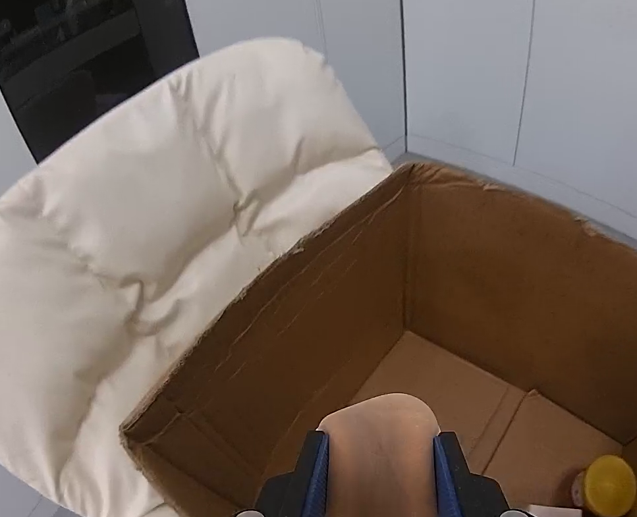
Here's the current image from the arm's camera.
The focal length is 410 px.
Estimate how far from the lens point [88, 296] is.
A: 61.8 cm
B: 29.4 cm
C: 13.9 cm
D: 130.0 cm
=> B
From this vantage point, how far off is point [126, 497]?
A: 44.7 cm
B: 13.3 cm
C: 24.3 cm
=> C
What's the distance to point [481, 51] from the camera position?
A: 44.0 cm
B: 106.2 cm
C: 68.4 cm
=> B
How far is point [264, 188] from me, looking through this camera?
A: 27.5 cm
B: 42.6 cm
=> B
Estimate the real-world distance between point [365, 365] and point [88, 296].
A: 37.7 cm
B: 26.9 cm
=> B
Depth reading at point [367, 136]?
A: 46.1 cm
B: 23.6 cm
C: 90.3 cm
D: 176.9 cm
=> A
